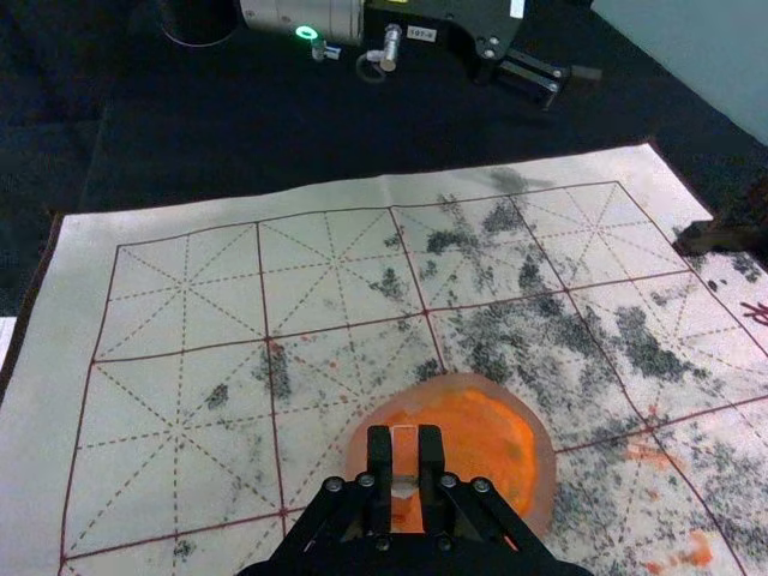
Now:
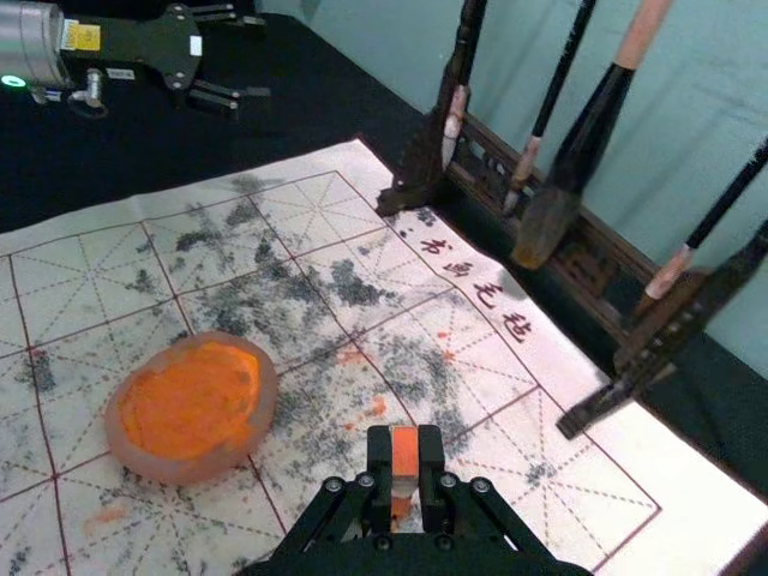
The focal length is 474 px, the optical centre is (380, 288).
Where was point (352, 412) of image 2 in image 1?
[658, 546]
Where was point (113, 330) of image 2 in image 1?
[354, 338]
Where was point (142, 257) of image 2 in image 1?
[390, 252]
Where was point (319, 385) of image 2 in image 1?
[604, 486]
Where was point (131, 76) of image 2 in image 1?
[432, 37]
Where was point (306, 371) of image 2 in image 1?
[585, 458]
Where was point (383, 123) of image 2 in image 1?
[678, 126]
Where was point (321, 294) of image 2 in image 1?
[603, 350]
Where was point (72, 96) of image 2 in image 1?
[365, 56]
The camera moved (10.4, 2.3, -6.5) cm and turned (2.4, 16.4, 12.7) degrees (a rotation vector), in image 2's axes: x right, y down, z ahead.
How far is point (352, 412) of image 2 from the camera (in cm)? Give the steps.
In image 1: (658, 546)
Lens distortion: small
Without the rotation = (658, 546) rotated by (-2.4, -16.4, -12.7) degrees = (547, 491)
Disparity in x = 547 - 352 = 195 px
Pixels from centre = 547 - 380 = 167 px
Depth = (focal length * move right - pixels from centre * move ahead) / disparity = (474 * 10.4 - 167 * (-6.5)) / 195 = (4929.6 - (-1085.5)) / 195 = 6015.1 / 195 = 30.8 cm
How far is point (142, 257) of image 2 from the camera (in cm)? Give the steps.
In image 1: (390, 252)
Lens distortion: small
Without the rotation = (390, 252) rotated by (-2.4, -16.4, -12.7) degrees = (246, 285)
Disparity in x = 246 - 142 = 104 px
Pixels from centre = 246 - 380 = -134 px
Depth = (focal length * move right - pixels from centre * move ahead) / disparity = (474 * 10.4 - (-134) * (-6.5)) / 104 = (4929.6 - 871) / 104 = 4058.6 / 104 = 39.0 cm
